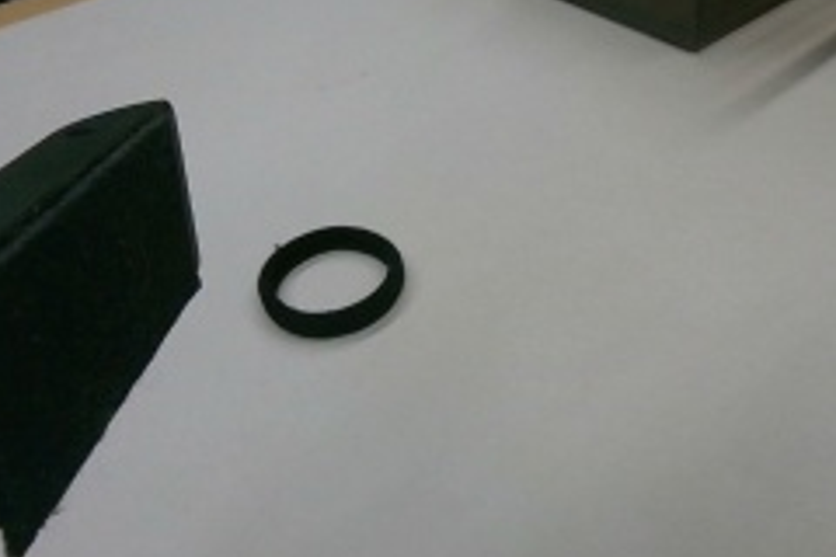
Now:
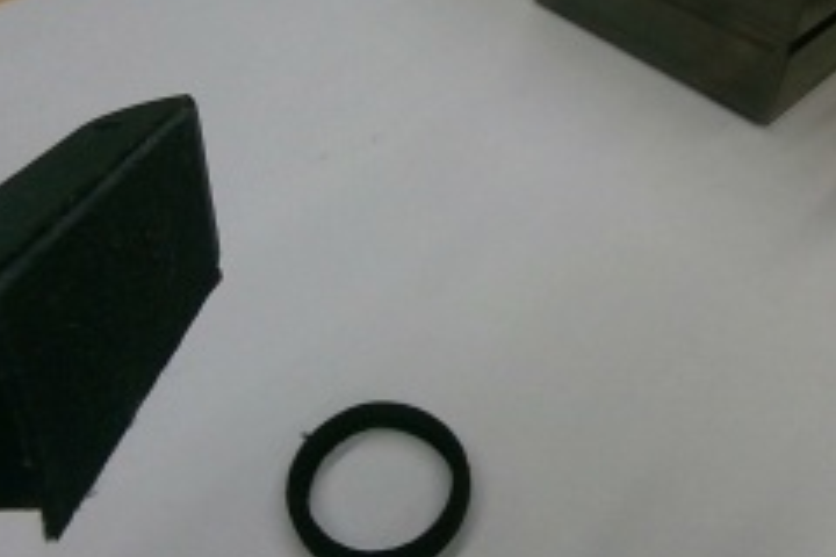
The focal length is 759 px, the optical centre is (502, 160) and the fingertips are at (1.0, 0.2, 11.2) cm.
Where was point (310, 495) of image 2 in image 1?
[279, 288]
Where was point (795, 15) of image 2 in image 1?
out of view
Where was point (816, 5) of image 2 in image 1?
out of view
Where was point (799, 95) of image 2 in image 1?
[728, 29]
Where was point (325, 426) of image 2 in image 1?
[296, 241]
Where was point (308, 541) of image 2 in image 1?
[273, 314]
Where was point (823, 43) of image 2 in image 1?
out of view
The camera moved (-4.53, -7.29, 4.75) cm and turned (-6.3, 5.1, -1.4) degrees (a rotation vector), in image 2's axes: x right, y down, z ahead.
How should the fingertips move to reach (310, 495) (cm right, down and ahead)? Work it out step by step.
Match in image 1: (279, 288)
Lens distortion: small
Corrected for the turn = (279, 288) rotated by (6.3, -5.1, 1.4) degrees = (204, 200)
Parallax in y = 200 - 495 = -295 px
Pixels from centre = 200 - 160 = 40 px
Depth = (focal length * move down - pixels from centre * move ahead) / parallax = (759 * (-7.29) - 40 * 4.75) / (-295) = (-5533.11 - 190) / (-295) = -5723.11 / (-295) = 19.4 cm
Right of the camera = (x - centre x) * depth / focal length = (310 - 502) * 19.4 / 759 = -4.9 cm
Down from the camera = (y - centre y) * depth / focal length = (495 - 160) * 19.4 / 759 = 8.6 cm
From the fingertips = (right, down, depth) - fingertips = (-4.9, 8.6, 19.4) - (1.0, 0.2, 11.2) = (-5.9, 8.4, 8.2) cm
Between the fingers? no
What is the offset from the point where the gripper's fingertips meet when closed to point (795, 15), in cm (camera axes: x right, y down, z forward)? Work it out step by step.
Match in image 1: out of view, so can't triangulate
Depth ≈ 26.9 cm
Right of the camera = (x - centre x) * depth / focal length = (795 - 502) * 26.9 / 759 = 10.4 cm
Down from the camera = (y - centre y) * depth / focal length = (15 - 160) * 26.9 / 759 = -5.1 cm
From the fingertips = (right, down, depth) - fingertips = (10.4, -5.1, 26.9) - (1.0, 0.2, 11.2) = (9.4, -5.3, 15.7) cm
Between the fingers? no
